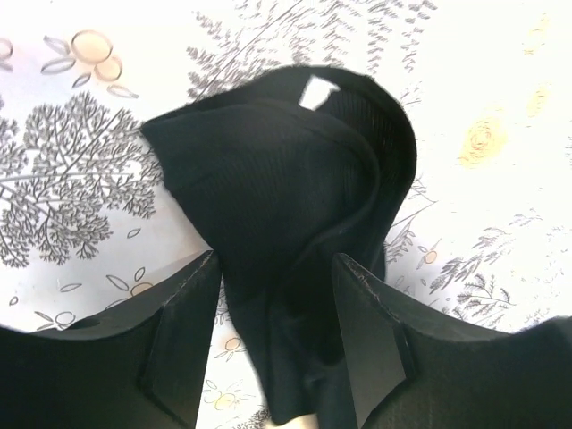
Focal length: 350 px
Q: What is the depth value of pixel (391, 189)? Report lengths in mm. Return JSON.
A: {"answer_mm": 171}
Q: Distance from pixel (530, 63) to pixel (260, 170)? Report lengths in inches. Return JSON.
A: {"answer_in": 6.5}
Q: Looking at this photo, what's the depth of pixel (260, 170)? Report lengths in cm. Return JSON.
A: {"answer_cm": 14.2}
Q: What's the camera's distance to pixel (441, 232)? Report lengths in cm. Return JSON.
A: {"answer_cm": 21.5}
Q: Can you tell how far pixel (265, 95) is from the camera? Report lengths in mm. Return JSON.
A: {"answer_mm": 136}
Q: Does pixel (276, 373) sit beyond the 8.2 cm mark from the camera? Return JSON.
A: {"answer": true}
